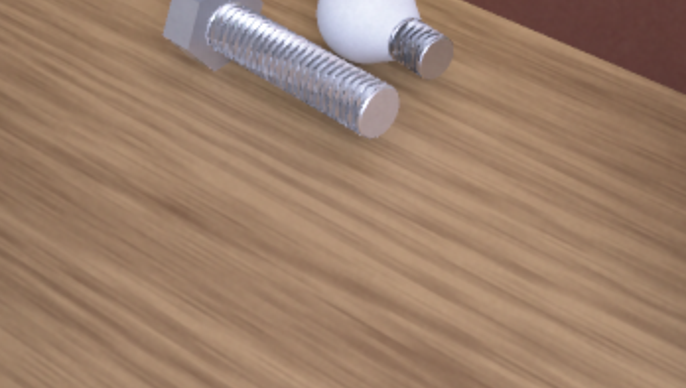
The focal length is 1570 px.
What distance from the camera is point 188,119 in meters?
0.561

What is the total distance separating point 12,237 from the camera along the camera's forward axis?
52.7 cm

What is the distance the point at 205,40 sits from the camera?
0.569m

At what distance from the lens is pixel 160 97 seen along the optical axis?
0.572 meters
